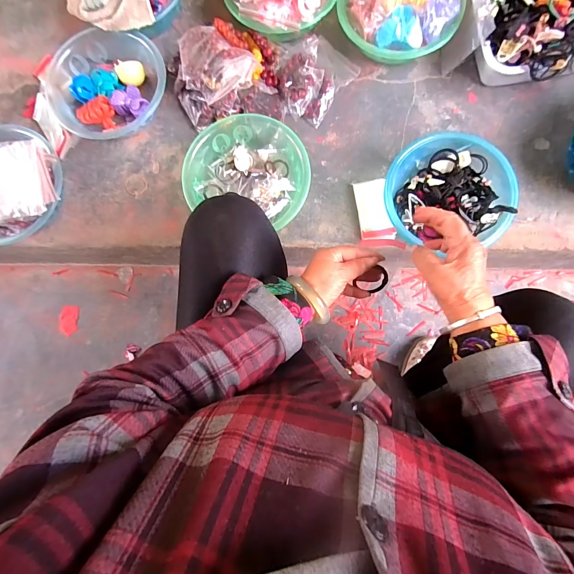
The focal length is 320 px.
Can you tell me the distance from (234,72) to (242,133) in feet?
0.33

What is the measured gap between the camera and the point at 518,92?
661 mm

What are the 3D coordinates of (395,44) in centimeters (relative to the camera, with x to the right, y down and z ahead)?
(20.6, -46.0, 61.6)

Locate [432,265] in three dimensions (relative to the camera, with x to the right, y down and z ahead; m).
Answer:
(0.157, -0.023, 0.339)

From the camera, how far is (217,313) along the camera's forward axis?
36.1 cm

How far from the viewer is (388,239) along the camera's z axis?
637 mm

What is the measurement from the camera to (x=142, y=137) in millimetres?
687

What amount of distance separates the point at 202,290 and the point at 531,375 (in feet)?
1.19

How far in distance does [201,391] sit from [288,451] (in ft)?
0.44

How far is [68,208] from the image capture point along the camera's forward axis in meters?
0.68

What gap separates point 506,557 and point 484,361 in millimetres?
180

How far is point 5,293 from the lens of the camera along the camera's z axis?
2.941ft

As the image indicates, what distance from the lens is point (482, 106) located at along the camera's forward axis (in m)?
0.67

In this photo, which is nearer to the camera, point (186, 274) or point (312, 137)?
point (186, 274)

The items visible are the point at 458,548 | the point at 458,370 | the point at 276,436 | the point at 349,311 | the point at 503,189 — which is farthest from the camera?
the point at 349,311

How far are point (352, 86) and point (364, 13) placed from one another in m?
0.12

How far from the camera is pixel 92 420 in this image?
0.22 m

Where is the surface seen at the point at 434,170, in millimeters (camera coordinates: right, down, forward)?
(287, -226, 623)

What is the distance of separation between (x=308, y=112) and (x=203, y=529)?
711 millimetres

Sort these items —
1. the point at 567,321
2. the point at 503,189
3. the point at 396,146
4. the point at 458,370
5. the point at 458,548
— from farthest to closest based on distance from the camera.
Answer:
the point at 396,146 > the point at 503,189 > the point at 567,321 > the point at 458,370 > the point at 458,548

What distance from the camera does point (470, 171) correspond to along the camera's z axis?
0.61m

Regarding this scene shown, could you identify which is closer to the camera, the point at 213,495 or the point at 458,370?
the point at 213,495
